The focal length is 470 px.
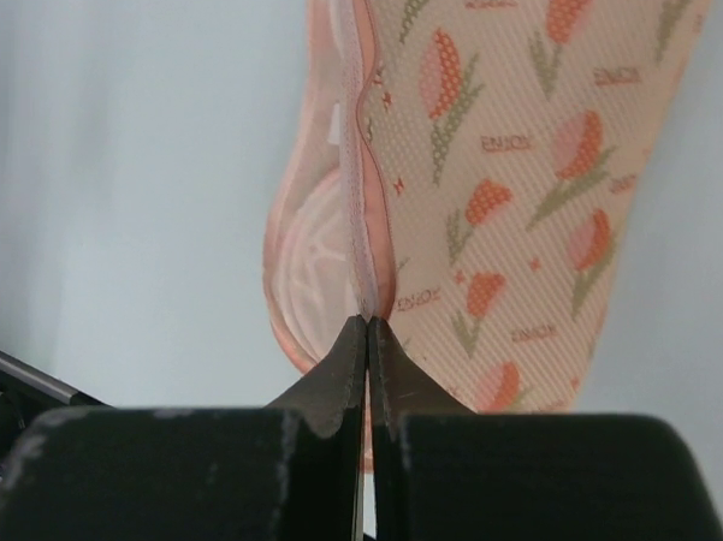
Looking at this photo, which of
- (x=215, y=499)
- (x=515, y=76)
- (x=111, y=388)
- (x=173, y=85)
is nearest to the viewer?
(x=215, y=499)

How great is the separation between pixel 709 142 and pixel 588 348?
0.12 meters

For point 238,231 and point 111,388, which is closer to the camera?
point 238,231

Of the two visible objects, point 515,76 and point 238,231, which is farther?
point 238,231

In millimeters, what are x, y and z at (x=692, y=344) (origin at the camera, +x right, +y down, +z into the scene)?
(179, 40, 246)

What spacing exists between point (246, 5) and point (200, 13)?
0.112ft

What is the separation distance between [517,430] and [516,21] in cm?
24.7

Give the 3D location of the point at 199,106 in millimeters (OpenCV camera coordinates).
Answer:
(-108, -109, 308)

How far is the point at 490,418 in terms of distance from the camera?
0.03m

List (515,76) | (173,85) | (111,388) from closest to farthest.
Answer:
(515,76) < (173,85) < (111,388)

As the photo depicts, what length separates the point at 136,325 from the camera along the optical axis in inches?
14.07

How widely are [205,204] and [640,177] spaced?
26.6cm

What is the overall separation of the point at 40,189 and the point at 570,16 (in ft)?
1.25

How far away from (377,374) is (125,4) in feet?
1.10

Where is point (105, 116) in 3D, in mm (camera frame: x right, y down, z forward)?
(-184, -111, 331)

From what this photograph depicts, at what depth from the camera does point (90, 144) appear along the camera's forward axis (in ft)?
1.11

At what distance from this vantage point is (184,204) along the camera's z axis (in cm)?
32.5

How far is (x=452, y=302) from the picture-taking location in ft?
0.86

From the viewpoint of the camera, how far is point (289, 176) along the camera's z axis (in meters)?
0.28

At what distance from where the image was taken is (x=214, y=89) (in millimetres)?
302

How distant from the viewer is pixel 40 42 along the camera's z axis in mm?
335

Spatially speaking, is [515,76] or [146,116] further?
[146,116]

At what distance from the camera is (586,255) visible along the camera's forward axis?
9.86 inches
